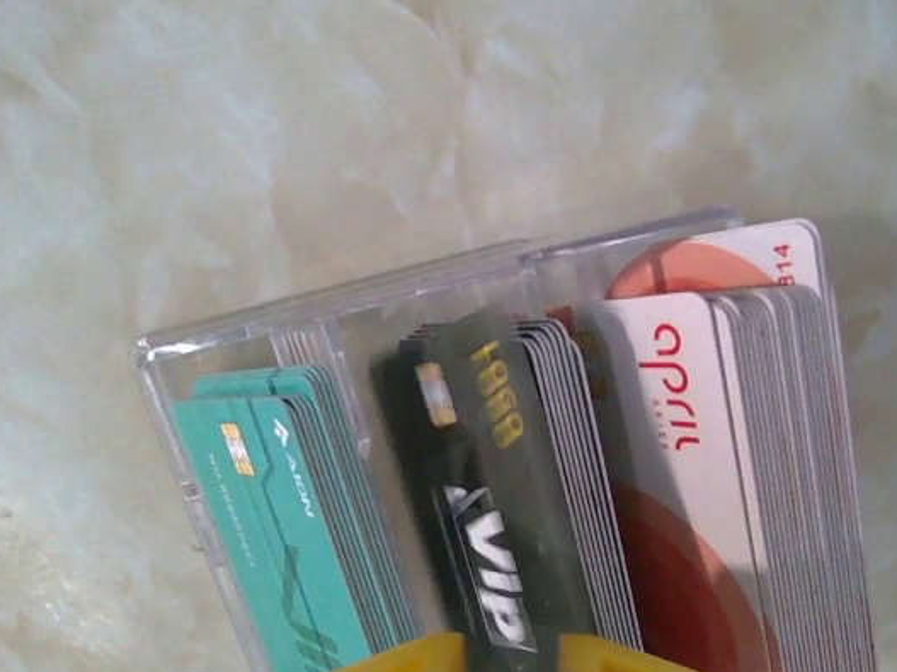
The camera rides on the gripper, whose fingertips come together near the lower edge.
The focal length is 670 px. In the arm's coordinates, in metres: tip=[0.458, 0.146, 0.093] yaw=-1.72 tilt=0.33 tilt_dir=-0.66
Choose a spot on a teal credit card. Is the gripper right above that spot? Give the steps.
Teal credit card: pixel (249, 446)
Spot straight below the gripper: (490, 598)
Gap right in the image ≈ -0.042 m
Gap up in the image ≈ 0.024 m
Image right, in the arm's axes = (cos(yaw), sin(yaw)) = (cos(-1.72), sin(-1.72)) = (-0.149, -0.989)
Image up, in the arm's axes = (-sin(yaw), cos(yaw)) = (0.989, -0.149)
Move = gap right × image right + gap up × image up = -0.042 × (-0.149, -0.989) + 0.024 × (0.989, -0.149) = (0.030, 0.038) m
Target = tip + move = (0.458, 0.146) + (0.030, 0.038) = (0.488, 0.184) m
Length of the move = √(0.030² + 0.038²) = 0.048 m
Lined up (within 0.02 m)? 0.048 ≥ 0.02, so no
